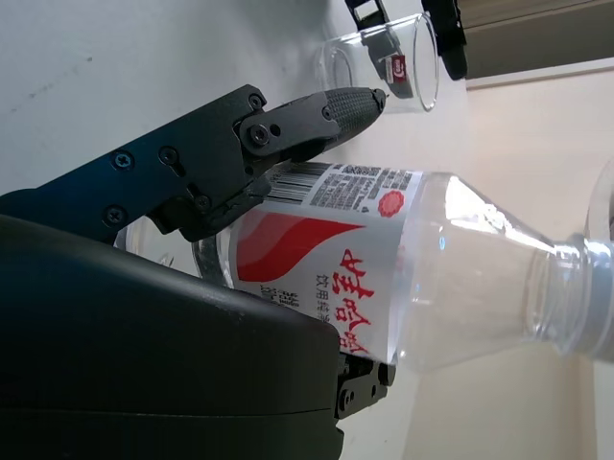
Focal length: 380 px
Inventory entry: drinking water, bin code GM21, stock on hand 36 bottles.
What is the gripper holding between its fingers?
a clear plastic bottle
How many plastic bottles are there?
There is one plastic bottle.
Of the two, pixel [283, 266] and pixel [379, 18], which is closest to the camera? Answer in JSON.
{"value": "pixel [283, 266]"}
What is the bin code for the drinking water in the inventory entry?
GM21
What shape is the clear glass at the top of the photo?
It is a cylinder.
what is distance of the cup near [384, 62] to the camera
I need it in inches. Answer in JSON.
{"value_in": 11.4}
